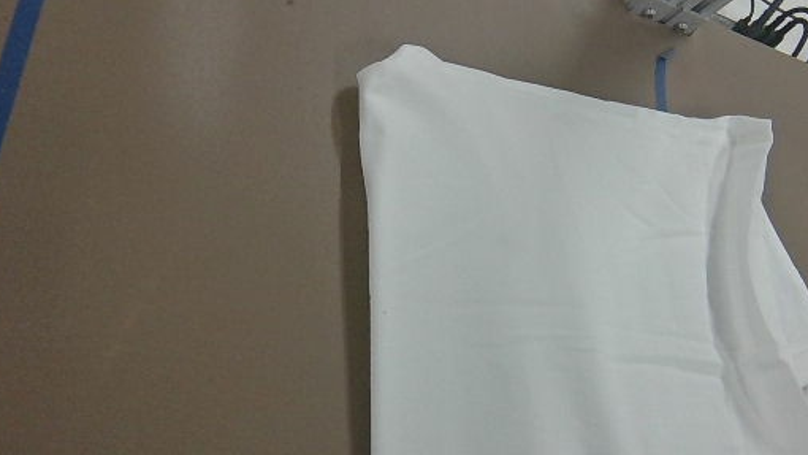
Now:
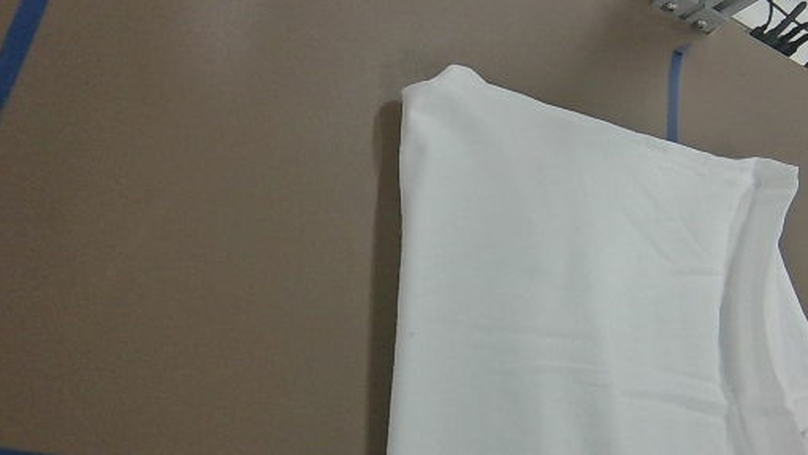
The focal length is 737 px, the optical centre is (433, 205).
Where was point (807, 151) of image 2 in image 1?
[803, 140]
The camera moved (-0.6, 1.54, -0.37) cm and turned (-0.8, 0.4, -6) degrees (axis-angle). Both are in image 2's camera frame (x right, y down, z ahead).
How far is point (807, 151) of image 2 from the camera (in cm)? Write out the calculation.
Same point in image 1: (803, 140)
Lens distortion: small
Corrected for the turn = (803, 140) rotated by (0.8, -0.4, 6) degrees = (802, 169)
Parallax in y = 169 − 151 = 18 px
Pixels from centre = 169 − 205 = -36 px
Depth = (focal length × move down − pixels from centre × move ahead) / parallax = (737 × 1.54 − (-36) × (-0.37)) / 18 = (1134.98 − 13.32) / 18 = 1121.66 / 18 = 62.3 cm
